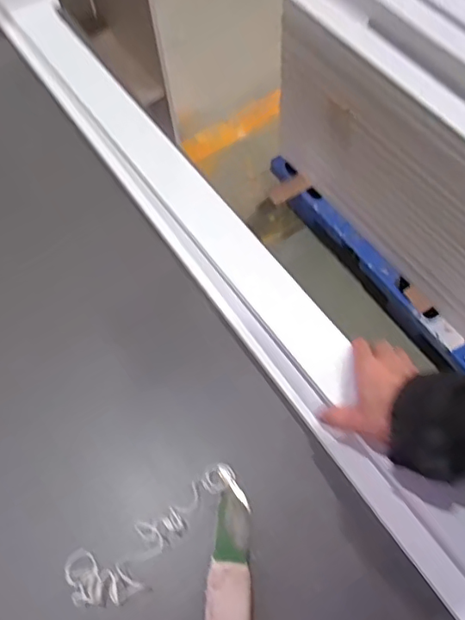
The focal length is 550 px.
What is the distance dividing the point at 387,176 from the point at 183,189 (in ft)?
2.381

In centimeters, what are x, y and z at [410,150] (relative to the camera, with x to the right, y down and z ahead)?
(37.6, -33.2, 118.8)

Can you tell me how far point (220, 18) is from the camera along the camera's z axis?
2.011 metres

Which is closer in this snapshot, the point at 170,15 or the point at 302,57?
the point at 302,57

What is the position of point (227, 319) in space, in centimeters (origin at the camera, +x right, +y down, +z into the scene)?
(-0.5, 1.4, 66.9)

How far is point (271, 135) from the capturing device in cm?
182.6

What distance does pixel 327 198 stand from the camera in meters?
1.556

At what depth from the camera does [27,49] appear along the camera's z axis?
35.61 inches

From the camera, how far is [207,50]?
2058 mm

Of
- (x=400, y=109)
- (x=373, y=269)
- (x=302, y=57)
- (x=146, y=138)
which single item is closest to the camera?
(x=146, y=138)

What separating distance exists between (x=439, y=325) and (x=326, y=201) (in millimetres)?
457

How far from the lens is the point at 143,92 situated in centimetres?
149.2

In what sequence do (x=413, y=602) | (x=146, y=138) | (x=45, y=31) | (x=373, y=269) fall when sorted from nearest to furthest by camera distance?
(x=413, y=602), (x=146, y=138), (x=45, y=31), (x=373, y=269)

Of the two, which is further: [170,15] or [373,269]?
[170,15]

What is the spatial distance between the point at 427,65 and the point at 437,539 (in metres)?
0.919

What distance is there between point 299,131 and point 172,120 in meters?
0.335

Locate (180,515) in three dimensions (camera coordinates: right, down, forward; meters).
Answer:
(-0.054, 0.214, 0.561)

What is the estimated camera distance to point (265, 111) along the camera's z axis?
1872 mm

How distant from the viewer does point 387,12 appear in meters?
1.161

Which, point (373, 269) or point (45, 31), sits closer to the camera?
point (45, 31)

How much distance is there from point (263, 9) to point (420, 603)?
194.8 centimetres

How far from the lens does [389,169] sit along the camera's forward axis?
1.280 meters

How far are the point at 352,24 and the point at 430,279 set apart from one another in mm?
591
